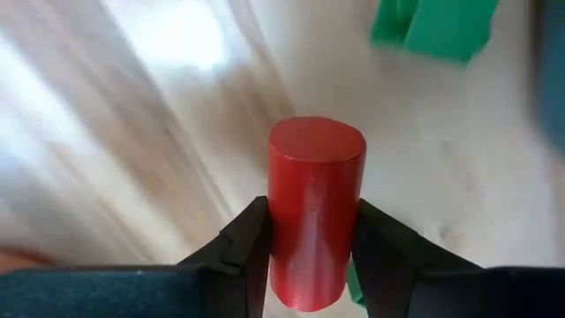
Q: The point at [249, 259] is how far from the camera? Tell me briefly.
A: I'd say 6.2 centimetres.
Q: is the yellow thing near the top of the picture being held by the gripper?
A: the thing near the top is green, not yellow, and the gripper isn't holding it.
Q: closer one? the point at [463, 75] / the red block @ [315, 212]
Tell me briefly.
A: The nearer one is the red block @ [315, 212].
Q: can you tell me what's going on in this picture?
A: a black gripper is holding a red cylinder above a light, wood-look surface, with a green object near the top and a blurry dark blue thing at the right edge.
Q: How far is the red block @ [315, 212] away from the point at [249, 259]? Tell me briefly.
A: About 2.4 centimetres, straight-line.
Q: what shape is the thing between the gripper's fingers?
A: it's a cylinder.
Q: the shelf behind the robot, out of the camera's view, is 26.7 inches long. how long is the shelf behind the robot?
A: it's 26.7 inches long.
